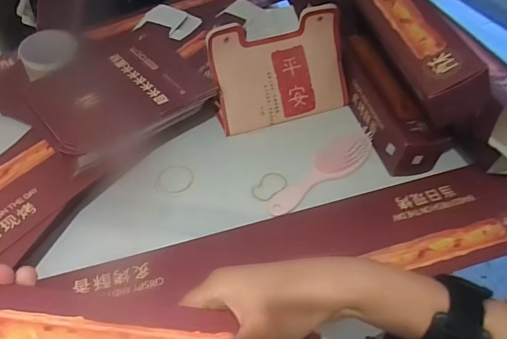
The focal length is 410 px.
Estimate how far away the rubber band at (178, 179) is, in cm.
53.0
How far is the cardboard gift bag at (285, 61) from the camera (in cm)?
59.1
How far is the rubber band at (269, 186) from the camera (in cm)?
51.9
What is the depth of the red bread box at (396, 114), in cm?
57.2
